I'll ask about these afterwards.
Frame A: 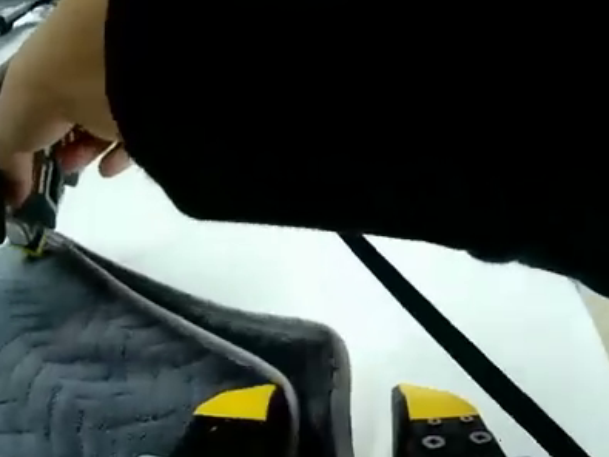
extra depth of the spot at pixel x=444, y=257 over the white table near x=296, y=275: 44 millimetres
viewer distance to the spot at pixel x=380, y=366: 156 millimetres
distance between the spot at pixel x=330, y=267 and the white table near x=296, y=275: 29 millimetres
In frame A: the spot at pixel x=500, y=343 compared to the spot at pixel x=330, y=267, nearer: the spot at pixel x=500, y=343
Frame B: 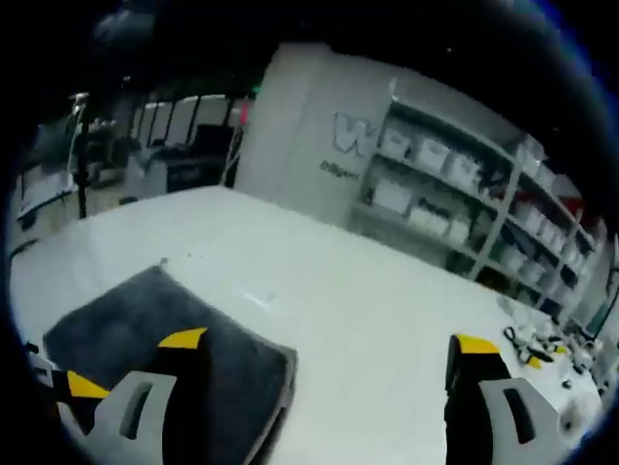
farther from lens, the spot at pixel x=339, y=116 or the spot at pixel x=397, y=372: the spot at pixel x=339, y=116
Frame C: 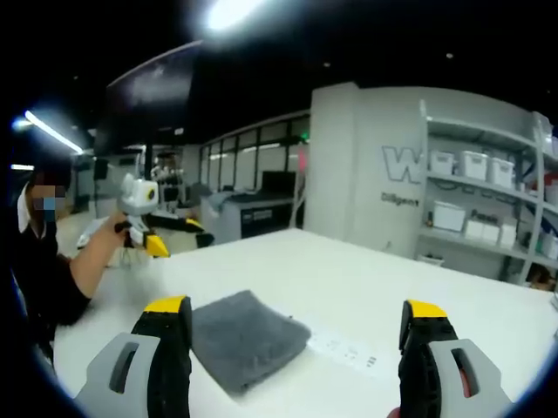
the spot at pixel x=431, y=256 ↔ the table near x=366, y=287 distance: 1939 millimetres
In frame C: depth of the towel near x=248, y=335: 245 millimetres
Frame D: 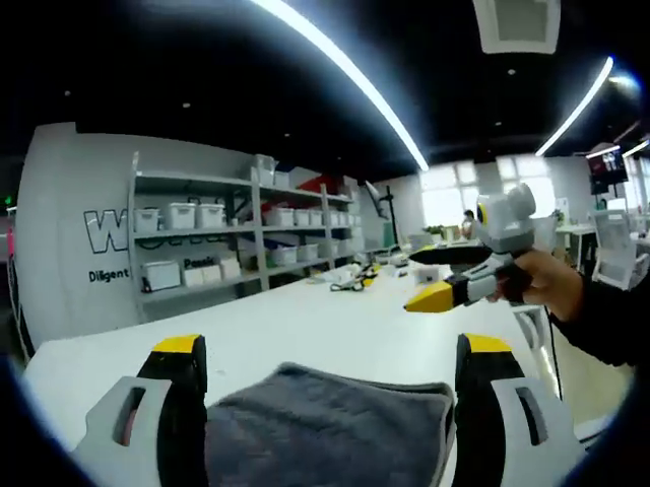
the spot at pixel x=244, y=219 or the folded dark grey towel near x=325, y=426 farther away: the spot at pixel x=244, y=219
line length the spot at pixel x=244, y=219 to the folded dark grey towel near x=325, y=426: 3113 millimetres
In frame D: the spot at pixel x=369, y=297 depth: 878 millimetres
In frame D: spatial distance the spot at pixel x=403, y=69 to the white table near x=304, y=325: 3043 millimetres
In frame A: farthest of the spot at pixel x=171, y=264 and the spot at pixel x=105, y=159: the spot at pixel x=171, y=264
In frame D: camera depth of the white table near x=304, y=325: 650 millimetres
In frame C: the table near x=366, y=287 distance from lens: 488 millimetres
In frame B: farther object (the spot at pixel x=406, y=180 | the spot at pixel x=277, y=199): the spot at pixel x=277, y=199
